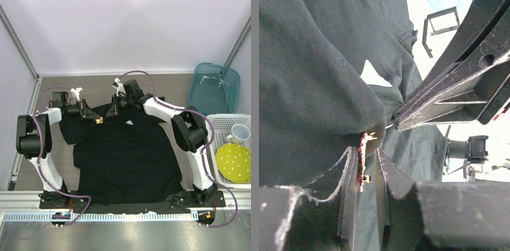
### Between the spot at pixel (470,75) and the spot at pixel (447,192), what's closest to the camera?
The spot at pixel (447,192), it seems.

### Which of these is closer to the viewer: the spot at pixel (360,207) or the brooch at (362,157)?
It looks like the brooch at (362,157) is nearer.

### Give me the range from the camera to the shirt at (281,94). [cm]
Estimated at 16.5cm.

### Is the spot at pixel (432,33) in front of the spot at pixel (416,81), as seen from the camera?
no

### If I'm looking through this camera, how far away is the spot at pixel (407,131) in cm?
40.5cm from the camera.

